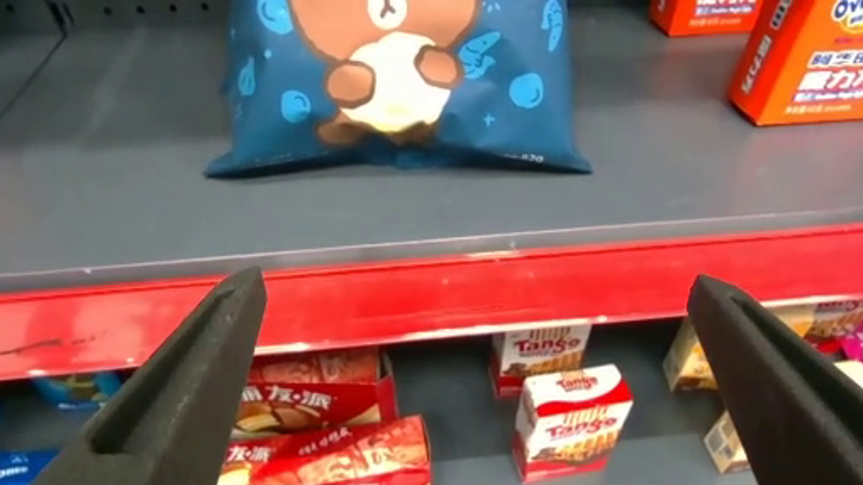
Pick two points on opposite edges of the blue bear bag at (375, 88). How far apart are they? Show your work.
Real span ≈ 18.2 cm
Edge pixels: (224, 88), (570, 88)
Span in pixels = 570 - 224 = 346 px
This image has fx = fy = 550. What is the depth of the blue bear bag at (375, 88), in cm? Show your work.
Distance = focal length * real span / span in pixels = 550 * 18.2 / 346 = 28.9 cm
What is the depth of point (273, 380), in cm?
57.3
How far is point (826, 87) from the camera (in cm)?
32.5
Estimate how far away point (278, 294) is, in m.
0.258
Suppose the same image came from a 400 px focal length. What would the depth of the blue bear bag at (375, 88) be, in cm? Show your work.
Distance = focal length * real span / span in pixels = 400 * 18.2 / 346 = 21.0 cm
